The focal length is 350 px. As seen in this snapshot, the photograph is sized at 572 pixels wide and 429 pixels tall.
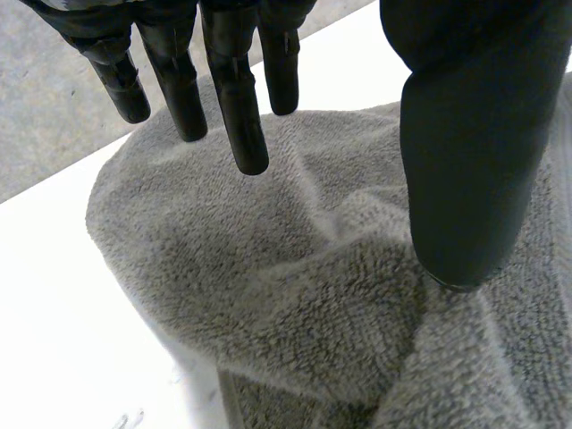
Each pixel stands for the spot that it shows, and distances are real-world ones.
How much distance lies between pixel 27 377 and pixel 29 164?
0.48 metres

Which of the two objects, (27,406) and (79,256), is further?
(79,256)

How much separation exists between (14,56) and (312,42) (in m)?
0.53

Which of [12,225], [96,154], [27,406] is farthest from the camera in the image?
[96,154]

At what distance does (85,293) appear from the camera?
297 mm

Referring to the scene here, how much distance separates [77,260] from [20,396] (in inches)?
5.51

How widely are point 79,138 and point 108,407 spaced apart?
55.6 centimetres

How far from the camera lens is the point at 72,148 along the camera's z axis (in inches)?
24.34

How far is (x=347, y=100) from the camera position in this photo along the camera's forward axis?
1.547 ft

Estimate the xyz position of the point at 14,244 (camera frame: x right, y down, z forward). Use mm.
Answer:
(-337, 33, 430)

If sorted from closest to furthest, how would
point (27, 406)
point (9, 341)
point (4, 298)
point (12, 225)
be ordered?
point (27, 406), point (9, 341), point (4, 298), point (12, 225)

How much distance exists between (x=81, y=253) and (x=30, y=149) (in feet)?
1.17

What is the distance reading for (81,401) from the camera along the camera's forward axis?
0.688ft

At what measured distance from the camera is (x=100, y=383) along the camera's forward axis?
21.5cm

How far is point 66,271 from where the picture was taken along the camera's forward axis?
337 millimetres

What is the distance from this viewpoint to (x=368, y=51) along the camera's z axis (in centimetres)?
58.4

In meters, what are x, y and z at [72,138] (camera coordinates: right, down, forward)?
(-0.376, -0.140, 0.612)

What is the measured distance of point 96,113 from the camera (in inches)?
24.34

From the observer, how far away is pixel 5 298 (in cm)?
33.5

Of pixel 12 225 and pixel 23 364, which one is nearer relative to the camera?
pixel 23 364

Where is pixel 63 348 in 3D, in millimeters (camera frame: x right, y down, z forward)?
(-163, 95, 254)

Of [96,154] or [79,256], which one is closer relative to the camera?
[79,256]

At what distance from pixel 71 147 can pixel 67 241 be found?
30.8 cm
